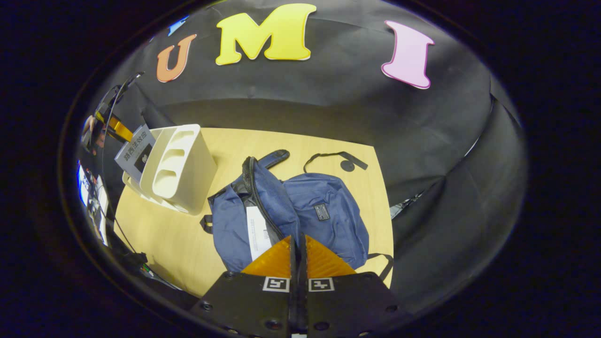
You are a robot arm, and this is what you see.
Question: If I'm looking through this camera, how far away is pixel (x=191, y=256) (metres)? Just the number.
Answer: 0.334

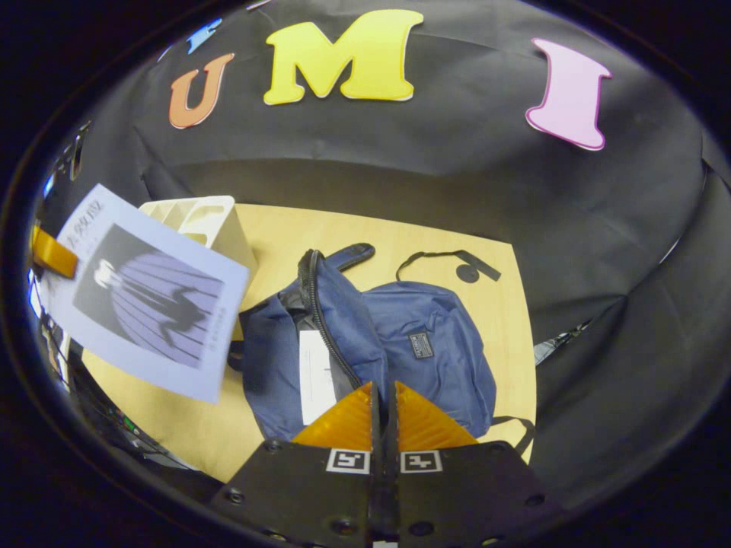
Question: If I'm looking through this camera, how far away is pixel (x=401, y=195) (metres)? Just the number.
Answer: 0.572

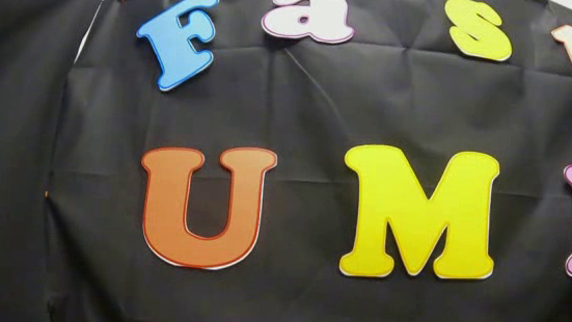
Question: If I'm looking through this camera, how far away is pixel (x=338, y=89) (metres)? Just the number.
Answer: 0.698

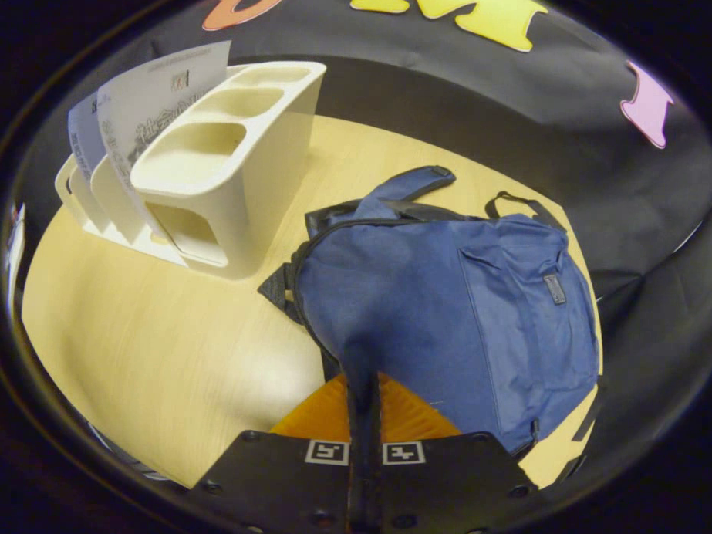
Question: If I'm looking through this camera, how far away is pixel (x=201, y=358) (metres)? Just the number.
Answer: 0.227

